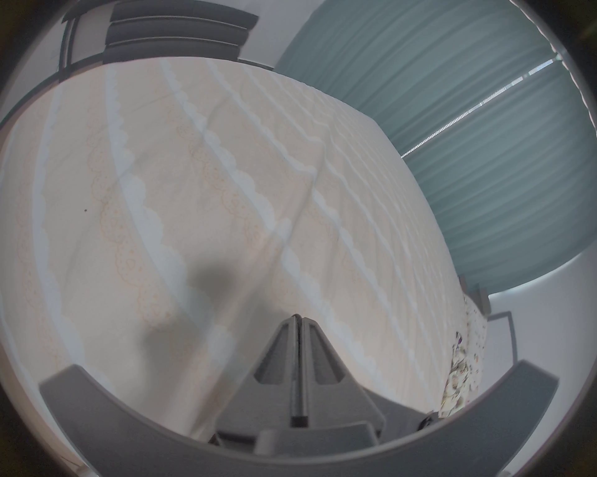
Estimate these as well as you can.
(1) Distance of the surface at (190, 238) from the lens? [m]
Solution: 0.088
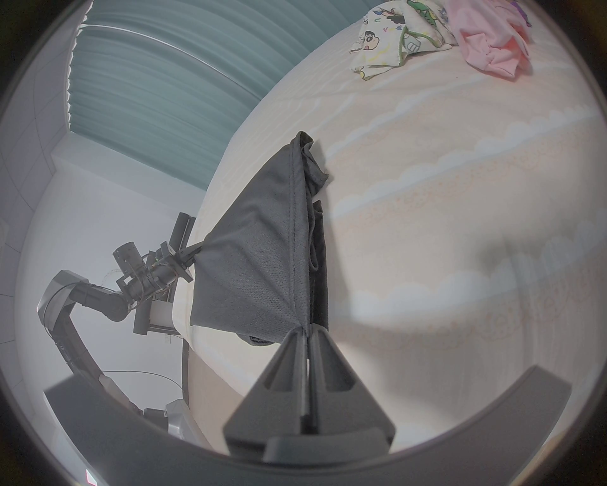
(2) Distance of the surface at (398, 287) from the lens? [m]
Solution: 0.081
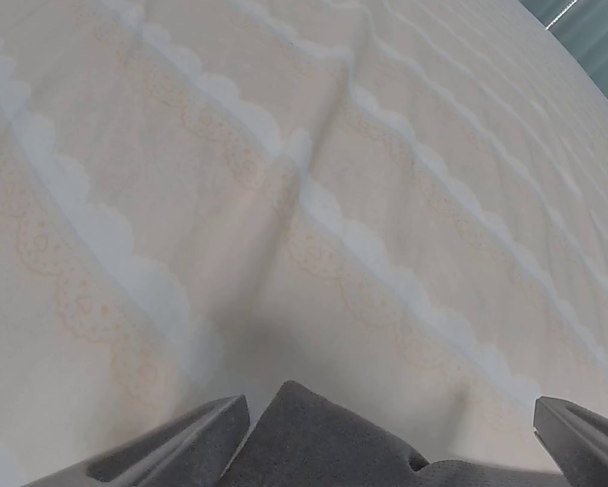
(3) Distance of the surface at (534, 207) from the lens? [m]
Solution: 0.188
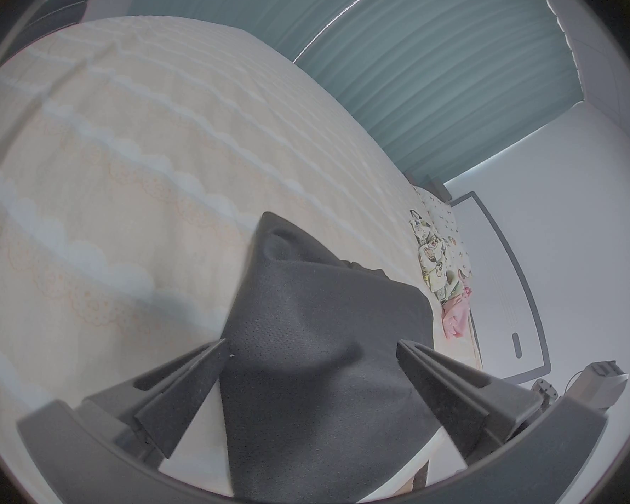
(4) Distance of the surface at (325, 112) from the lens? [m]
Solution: 0.493
